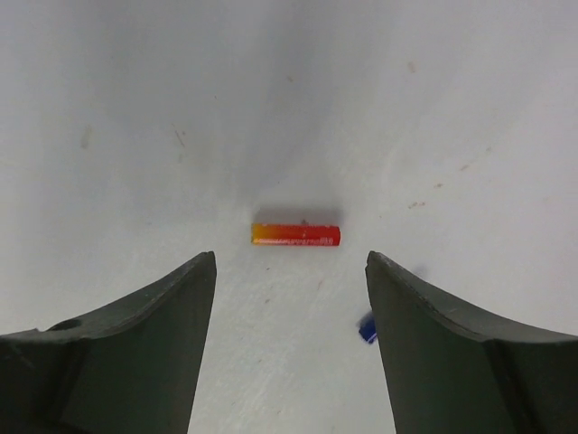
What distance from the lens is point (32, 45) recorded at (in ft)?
0.452

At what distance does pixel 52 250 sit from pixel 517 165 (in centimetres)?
23.5

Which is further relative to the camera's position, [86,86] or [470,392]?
[86,86]

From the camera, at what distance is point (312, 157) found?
0.166 m

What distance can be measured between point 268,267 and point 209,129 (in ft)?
0.242

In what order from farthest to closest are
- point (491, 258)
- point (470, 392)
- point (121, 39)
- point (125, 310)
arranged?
point (491, 258) > point (121, 39) > point (125, 310) > point (470, 392)

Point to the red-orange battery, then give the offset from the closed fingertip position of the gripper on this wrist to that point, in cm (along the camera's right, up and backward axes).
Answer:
[297,235], offset (0.3, 0.9, -2.0)

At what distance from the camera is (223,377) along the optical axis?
0.206 meters

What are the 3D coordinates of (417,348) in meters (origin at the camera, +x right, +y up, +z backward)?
(0.031, -0.032, -0.088)

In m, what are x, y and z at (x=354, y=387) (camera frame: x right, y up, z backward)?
(0.038, -0.105, -0.220)

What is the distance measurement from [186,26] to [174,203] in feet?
0.249

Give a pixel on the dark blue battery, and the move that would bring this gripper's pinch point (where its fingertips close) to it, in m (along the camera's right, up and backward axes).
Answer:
(367,327), offset (0.043, -0.044, -0.050)

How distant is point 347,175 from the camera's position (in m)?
0.171

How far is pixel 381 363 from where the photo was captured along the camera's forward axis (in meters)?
0.216

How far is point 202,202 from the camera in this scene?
167mm

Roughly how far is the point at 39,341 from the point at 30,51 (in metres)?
0.139

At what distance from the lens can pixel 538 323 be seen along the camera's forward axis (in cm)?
21.9

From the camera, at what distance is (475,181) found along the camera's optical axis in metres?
0.180

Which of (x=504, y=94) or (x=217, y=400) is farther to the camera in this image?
(x=217, y=400)
